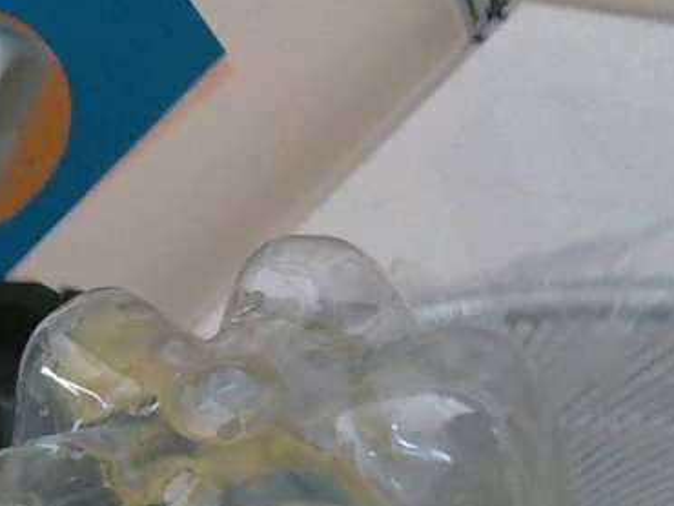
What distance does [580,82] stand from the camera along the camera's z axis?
22.80 inches

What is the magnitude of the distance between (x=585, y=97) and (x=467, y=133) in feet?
0.291

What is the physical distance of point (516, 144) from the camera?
22.35 inches

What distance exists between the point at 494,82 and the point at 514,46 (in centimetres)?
4.2

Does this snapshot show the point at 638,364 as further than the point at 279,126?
No

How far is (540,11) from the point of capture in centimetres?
65.6

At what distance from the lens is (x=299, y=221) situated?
2.076ft

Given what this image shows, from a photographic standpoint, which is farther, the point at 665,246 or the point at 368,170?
the point at 368,170

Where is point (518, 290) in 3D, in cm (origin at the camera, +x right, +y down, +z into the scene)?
(3.3, 0.7, 13.6)

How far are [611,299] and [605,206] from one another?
0.392m

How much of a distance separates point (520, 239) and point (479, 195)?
57mm

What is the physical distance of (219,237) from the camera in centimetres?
66.3

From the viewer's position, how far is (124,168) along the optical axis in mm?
578

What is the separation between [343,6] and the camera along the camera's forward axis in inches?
25.67

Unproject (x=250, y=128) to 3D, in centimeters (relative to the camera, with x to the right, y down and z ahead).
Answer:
(-7.7, -11.0, 63.9)

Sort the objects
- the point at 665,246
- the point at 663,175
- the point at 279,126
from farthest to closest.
1. the point at 279,126
2. the point at 663,175
3. the point at 665,246

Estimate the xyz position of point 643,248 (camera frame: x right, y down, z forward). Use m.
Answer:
(0.050, 0.000, 0.125)

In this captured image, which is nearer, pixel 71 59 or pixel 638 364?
pixel 638 364

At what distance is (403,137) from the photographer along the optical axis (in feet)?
2.082

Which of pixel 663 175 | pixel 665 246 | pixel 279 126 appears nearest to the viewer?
pixel 665 246

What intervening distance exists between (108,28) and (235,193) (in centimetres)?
18.6

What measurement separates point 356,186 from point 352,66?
0.131m

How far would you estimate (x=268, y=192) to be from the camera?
678mm
